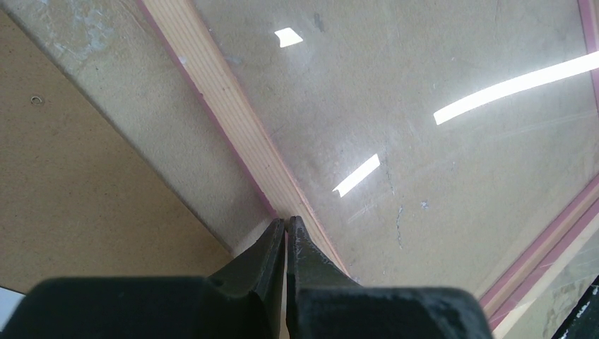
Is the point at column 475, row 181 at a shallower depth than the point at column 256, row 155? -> no
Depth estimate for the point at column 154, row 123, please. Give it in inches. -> The distance from the camera to the point at column 154, row 123 is 5.4 inches.
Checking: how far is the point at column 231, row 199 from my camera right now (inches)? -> The distance from the camera to the point at column 231, row 199 comes out to 6.1 inches.
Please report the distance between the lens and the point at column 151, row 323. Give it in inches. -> The camera sees the point at column 151, row 323 at a depth of 1.2 inches.
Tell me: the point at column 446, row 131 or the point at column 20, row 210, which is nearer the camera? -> Out of the point at column 446, row 131 and the point at column 20, row 210, closest to the camera is the point at column 20, row 210.
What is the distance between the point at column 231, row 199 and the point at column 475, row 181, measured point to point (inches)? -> Straight-line distance, the point at column 231, row 199 to the point at column 475, row 181: 7.2 inches.
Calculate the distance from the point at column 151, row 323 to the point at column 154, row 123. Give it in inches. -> A string stretched from the point at column 151, row 323 to the point at column 154, row 123 would measure 4.9 inches.
